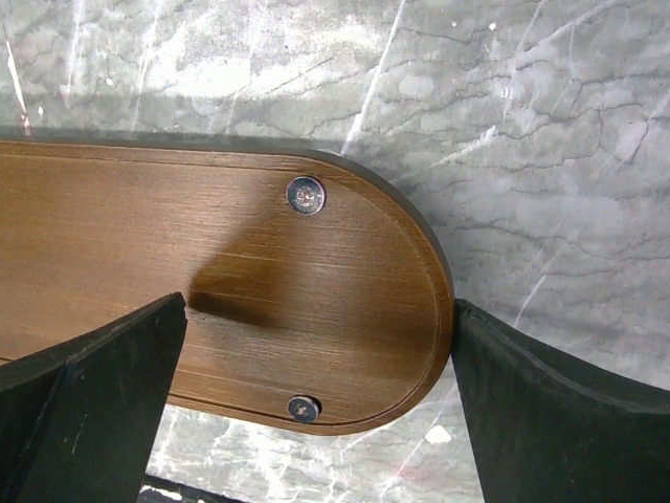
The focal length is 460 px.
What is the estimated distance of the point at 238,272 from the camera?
0.479 feet

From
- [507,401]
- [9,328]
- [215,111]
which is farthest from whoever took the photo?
[9,328]

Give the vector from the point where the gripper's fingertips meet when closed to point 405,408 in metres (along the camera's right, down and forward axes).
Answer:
(0.030, 0.034, 0.001)

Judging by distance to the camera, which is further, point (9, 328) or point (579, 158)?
point (9, 328)

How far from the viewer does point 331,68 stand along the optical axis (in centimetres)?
14.0

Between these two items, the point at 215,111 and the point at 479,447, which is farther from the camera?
the point at 215,111

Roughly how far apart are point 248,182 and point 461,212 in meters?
0.068

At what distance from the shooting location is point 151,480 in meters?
0.251

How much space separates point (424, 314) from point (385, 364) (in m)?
0.023

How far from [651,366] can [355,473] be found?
4.99 inches

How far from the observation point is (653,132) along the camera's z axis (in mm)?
124

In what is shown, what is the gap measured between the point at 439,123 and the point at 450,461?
0.447 ft

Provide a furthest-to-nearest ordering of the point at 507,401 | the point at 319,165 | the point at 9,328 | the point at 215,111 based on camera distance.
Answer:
the point at 9,328, the point at 215,111, the point at 319,165, the point at 507,401

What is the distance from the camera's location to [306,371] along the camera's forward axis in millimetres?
154

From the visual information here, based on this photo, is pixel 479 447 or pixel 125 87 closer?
pixel 479 447

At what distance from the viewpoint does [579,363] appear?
9.1 centimetres

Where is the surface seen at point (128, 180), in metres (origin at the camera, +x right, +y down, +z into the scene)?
(-0.066, -0.023, 0.144)

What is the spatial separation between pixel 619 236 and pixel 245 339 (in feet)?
0.402

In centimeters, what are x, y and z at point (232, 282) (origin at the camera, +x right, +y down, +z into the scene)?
(-3.3, 1.0, 14.8)

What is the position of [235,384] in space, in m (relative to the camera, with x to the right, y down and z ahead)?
(-0.036, 0.048, 0.164)

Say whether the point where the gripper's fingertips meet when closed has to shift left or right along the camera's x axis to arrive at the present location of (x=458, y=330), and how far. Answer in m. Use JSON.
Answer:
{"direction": "right", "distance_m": 0.044}

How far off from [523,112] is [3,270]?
19.5 cm

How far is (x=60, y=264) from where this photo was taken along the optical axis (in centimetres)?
16.5

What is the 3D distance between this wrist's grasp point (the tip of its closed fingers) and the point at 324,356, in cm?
1.7

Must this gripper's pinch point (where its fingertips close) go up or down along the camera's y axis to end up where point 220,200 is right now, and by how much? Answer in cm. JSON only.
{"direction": "up", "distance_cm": 3.3}

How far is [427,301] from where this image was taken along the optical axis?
0.434 feet

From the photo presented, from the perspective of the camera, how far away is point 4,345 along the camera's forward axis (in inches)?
7.52
